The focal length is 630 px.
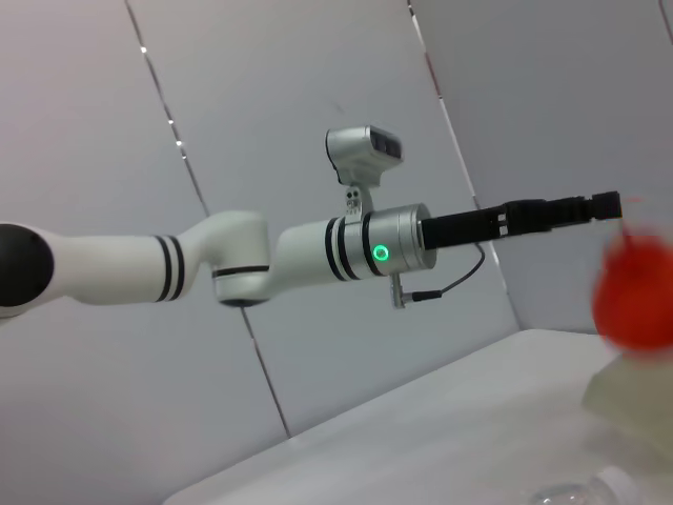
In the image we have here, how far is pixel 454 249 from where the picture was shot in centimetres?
101.7

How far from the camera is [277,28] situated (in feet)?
3.037

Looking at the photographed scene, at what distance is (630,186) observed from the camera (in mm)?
748

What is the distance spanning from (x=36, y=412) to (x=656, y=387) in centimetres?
71.1

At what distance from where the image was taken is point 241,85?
0.908 m

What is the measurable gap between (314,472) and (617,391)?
1.180ft

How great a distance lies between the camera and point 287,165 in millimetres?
929

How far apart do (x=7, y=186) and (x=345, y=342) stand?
50.0 cm

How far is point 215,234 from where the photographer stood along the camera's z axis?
24.49 inches

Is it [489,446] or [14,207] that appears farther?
[14,207]

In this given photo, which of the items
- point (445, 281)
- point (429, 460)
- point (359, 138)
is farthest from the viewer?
point (445, 281)

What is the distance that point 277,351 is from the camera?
918mm

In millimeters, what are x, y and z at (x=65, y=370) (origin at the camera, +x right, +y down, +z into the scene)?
(-356, 150, 824)

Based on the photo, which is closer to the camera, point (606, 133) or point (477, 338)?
point (606, 133)

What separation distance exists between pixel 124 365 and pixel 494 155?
60.0cm

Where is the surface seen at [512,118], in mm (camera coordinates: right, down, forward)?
(233, -188, 884)

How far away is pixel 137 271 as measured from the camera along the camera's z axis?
56.3cm

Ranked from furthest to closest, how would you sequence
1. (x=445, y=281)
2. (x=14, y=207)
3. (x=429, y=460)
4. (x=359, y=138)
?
(x=445, y=281) > (x=14, y=207) > (x=429, y=460) > (x=359, y=138)

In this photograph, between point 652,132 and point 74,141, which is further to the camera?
point 74,141

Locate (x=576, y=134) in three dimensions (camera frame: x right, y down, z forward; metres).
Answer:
(0.288, -0.148, 0.793)

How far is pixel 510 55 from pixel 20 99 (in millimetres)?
635

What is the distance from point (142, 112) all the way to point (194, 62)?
0.100 metres

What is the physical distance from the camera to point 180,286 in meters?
0.600
